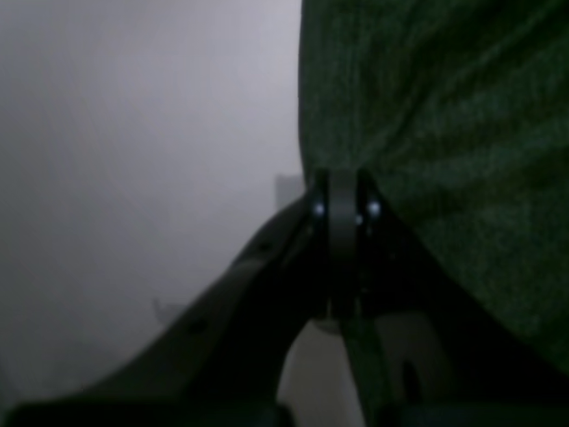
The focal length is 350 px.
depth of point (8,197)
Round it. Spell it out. Twenty-four centimetres
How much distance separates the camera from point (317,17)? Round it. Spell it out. Twelve centimetres
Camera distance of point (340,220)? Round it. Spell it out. Ten centimetres
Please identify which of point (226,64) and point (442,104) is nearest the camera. Point (442,104)
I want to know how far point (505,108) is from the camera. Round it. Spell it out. Eleven centimetres
